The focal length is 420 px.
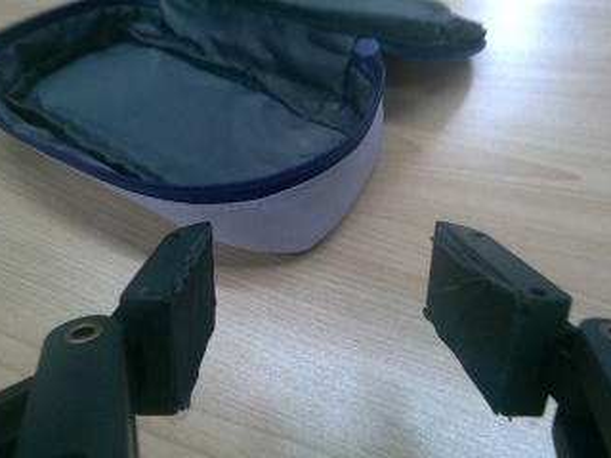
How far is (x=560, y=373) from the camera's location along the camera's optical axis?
0.07 m

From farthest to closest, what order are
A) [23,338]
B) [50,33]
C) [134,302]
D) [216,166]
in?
[50,33] → [216,166] → [23,338] → [134,302]

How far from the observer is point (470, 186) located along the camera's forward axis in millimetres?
198

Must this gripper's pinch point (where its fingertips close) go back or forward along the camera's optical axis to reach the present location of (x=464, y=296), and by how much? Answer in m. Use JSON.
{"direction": "back", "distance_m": 0.029}

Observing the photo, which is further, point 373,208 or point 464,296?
point 373,208

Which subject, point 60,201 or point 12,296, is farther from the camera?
point 60,201

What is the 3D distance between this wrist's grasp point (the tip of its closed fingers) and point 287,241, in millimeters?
56

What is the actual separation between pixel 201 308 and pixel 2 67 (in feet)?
0.76

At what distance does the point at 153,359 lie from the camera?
69 mm

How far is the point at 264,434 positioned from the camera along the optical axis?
5.50 inches

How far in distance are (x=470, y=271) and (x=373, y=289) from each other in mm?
90

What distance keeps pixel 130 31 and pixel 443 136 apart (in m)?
0.21

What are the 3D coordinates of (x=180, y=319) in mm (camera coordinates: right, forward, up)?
(-22, 72, -16)

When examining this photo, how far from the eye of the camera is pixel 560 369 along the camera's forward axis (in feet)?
0.23

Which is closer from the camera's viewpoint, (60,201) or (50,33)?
(60,201)

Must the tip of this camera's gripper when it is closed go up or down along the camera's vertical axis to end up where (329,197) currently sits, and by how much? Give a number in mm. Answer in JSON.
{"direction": "up", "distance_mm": 19}

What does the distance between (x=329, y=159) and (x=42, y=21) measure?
0.686 feet

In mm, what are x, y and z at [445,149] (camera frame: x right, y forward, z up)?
(71, 212, 40)

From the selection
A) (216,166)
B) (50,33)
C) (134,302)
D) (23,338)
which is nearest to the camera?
(134,302)

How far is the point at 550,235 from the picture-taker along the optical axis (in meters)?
0.18

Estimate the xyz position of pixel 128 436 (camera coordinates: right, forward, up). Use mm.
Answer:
(-21, 48, -25)

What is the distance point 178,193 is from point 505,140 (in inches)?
6.47

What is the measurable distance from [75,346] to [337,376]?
0.346 feet

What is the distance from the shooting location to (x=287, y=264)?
0.18 m

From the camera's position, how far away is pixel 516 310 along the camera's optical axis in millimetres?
70

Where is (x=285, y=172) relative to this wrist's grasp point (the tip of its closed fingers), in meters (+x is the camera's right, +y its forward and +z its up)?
(-0.011, 0.034, 0.026)

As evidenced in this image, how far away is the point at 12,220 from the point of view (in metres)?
0.20
